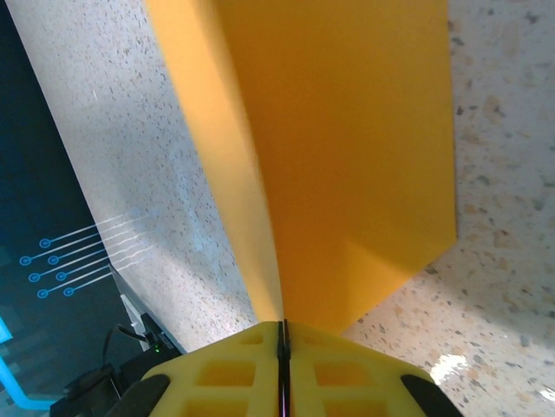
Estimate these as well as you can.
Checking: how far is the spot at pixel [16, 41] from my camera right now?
About 535 mm.
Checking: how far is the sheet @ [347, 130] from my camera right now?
About 75 mm.
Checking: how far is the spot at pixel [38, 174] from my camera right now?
About 601 mm.
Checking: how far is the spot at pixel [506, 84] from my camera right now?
About 67 mm.
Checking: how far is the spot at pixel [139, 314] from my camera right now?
About 624 mm.
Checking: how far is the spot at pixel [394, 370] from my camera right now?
About 64 mm.
